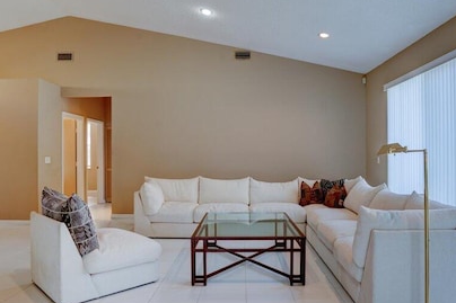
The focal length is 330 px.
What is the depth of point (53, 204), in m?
2.900
